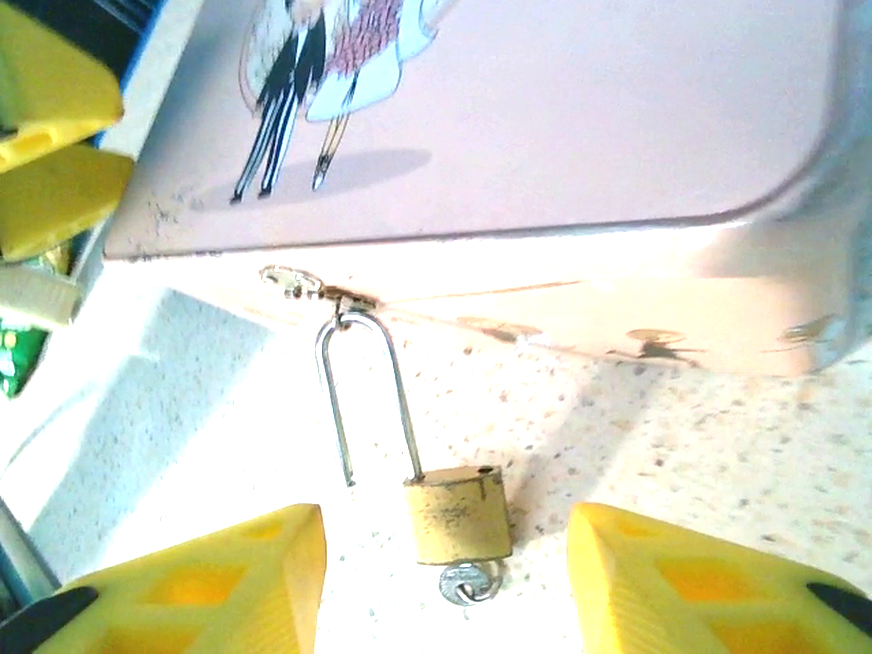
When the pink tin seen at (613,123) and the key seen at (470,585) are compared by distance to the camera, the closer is the pink tin.
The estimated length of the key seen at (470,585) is 20 mm.
